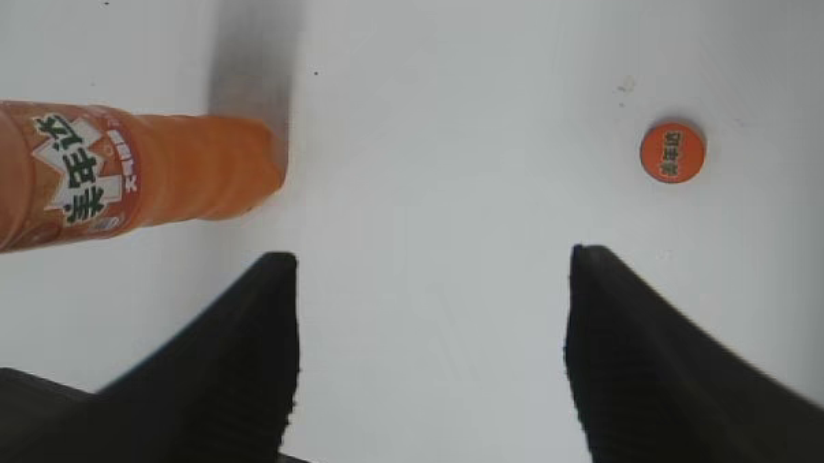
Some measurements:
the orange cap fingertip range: 238mm
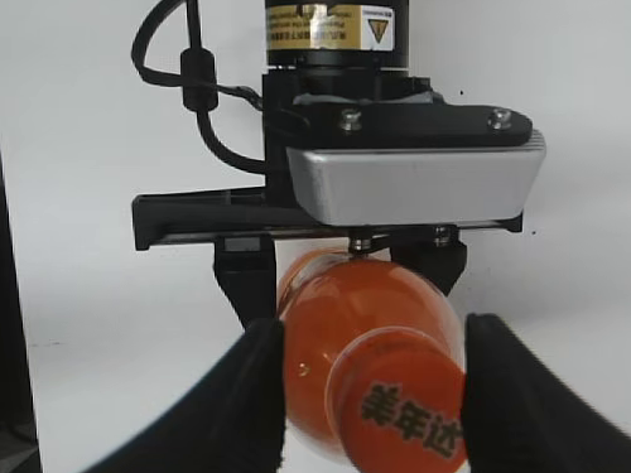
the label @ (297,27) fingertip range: 144mm
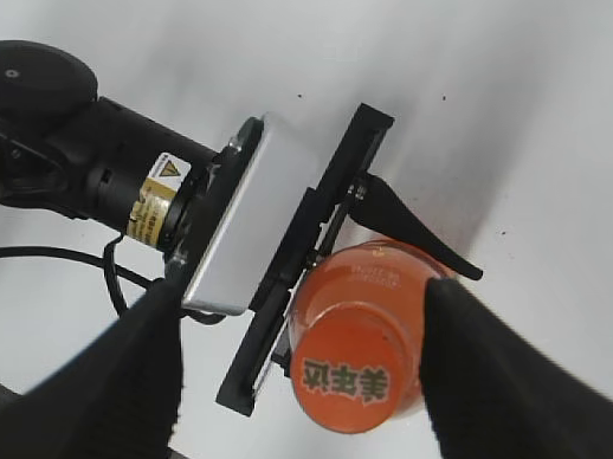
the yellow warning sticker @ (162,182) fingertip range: 154mm
